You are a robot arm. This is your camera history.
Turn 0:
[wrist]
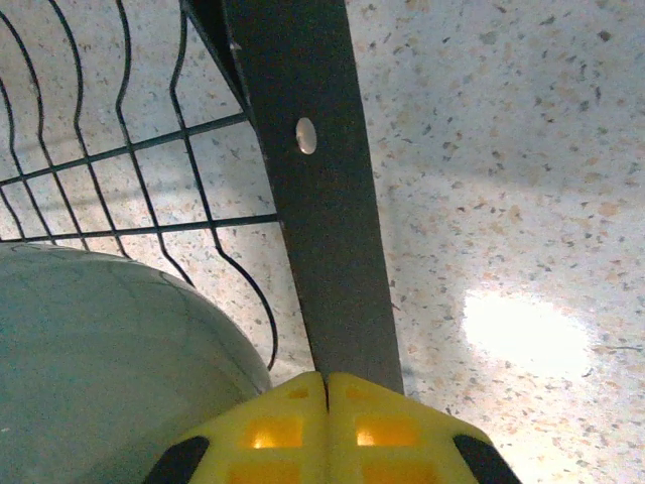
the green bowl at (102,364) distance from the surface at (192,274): 15 centimetres
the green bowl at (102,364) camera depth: 7 centimetres
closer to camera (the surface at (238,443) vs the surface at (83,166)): The surface at (238,443)
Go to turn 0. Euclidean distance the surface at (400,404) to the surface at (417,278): 8 centimetres
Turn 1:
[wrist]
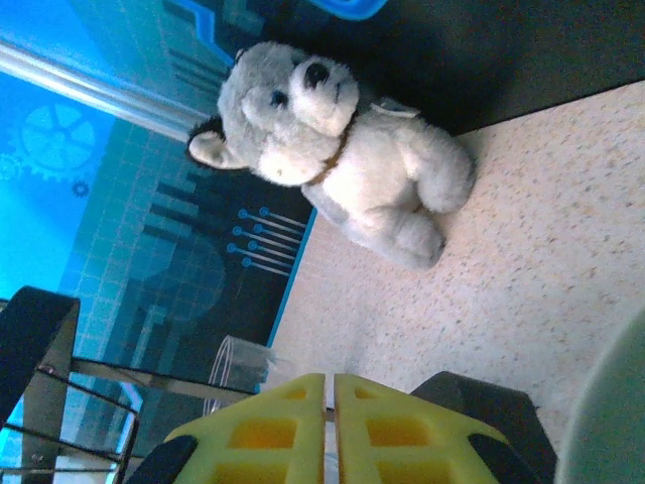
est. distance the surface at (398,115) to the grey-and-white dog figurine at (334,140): 5 centimetres
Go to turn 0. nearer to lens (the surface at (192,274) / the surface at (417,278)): The surface at (417,278)
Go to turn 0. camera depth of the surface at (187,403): 7 centimetres
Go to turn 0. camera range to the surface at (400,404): 7 centimetres
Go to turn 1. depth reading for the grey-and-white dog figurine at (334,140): 30 centimetres
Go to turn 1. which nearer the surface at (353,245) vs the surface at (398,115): The surface at (398,115)
